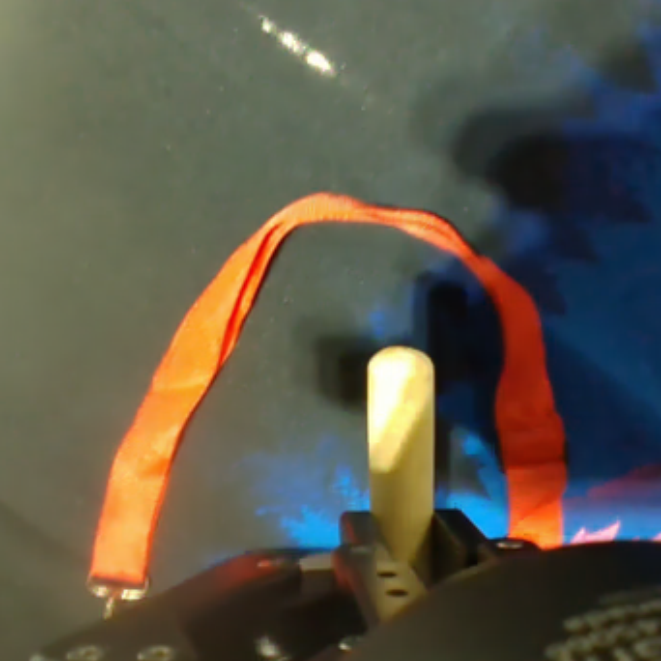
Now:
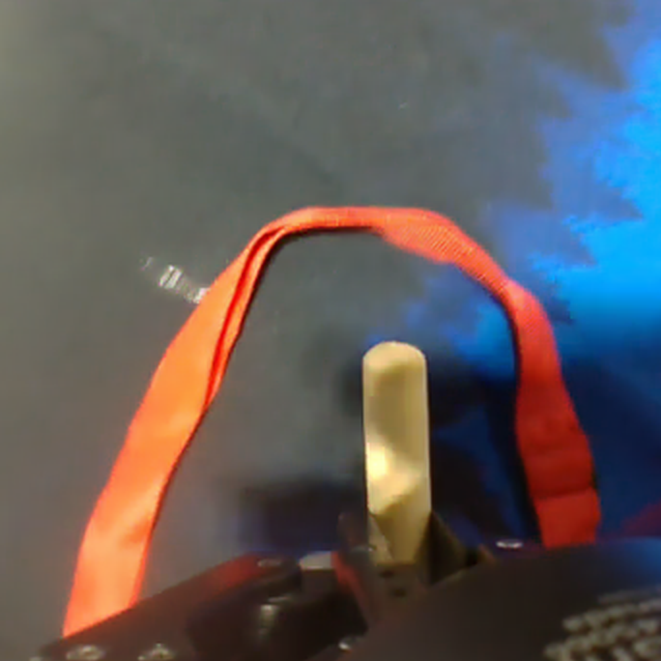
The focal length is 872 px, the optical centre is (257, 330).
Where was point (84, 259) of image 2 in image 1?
[114, 230]
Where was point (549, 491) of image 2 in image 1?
[522, 462]
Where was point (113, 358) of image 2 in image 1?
[139, 319]
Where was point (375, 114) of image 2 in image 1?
[394, 106]
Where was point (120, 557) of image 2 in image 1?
[144, 484]
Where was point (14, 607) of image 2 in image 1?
[57, 513]
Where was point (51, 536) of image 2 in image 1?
[86, 461]
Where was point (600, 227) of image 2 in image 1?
[604, 228]
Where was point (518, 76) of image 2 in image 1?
[542, 73]
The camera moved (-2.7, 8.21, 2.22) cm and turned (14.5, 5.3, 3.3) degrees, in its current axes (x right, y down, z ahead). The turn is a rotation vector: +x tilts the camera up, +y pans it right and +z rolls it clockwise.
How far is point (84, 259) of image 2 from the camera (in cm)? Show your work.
Same point in image 1: (114, 230)
Lens distortion: small
With the camera's turn undone = (114, 230) rotated by (-14.5, -5.3, -3.3) degrees = (29, 463)
Shift in y = 463 - 259 = 204 px
Pixels from centre = 463 - 330 = 133 px
Depth = (focal length * move down - pixels from centre * move ahead) / shift = (872 * 8.21 - 133 * 2.22) / 204 = (7159.12 - 295.26) / 204 = 6863.86 / 204 = 33.6 cm
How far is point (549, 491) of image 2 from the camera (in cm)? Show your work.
Same point in image 1: (522, 462)
Lens distortion: small
With the camera's turn undone = (522, 462) rotated by (-14.5, -5.3, -3.3) degrees = (465, 681)
Shift in y = 681 - 491 = 190 px
Pixels from centre = 681 - 330 = 351 px
Depth = (focal length * move down - pixels from centre * move ahead) / shift = (872 * 8.21 - 351 * 2.22) / 190 = (7159.12 - 779.22) / 190 = 6379.9 / 190 = 33.6 cm
